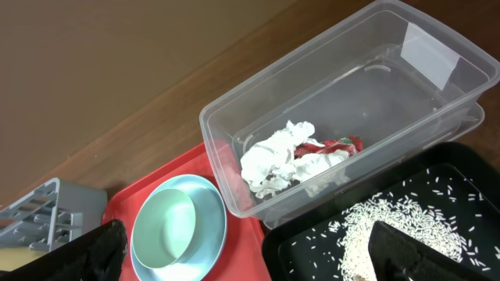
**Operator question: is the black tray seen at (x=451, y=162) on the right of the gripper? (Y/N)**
Y

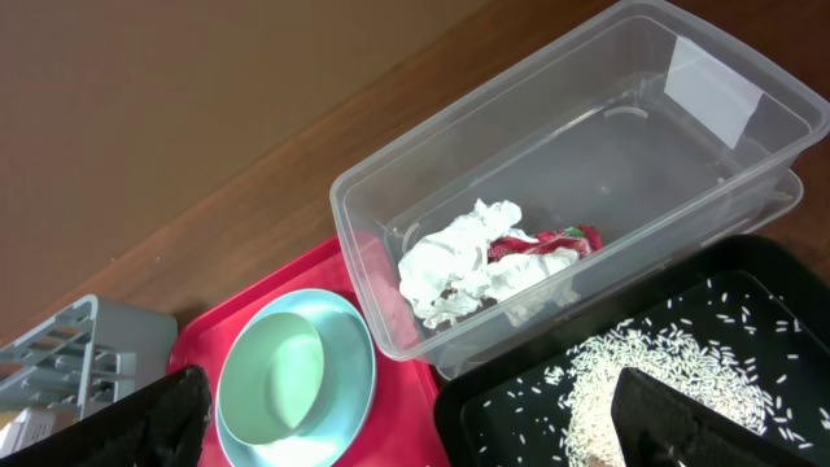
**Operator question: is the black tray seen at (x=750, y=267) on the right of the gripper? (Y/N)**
Y

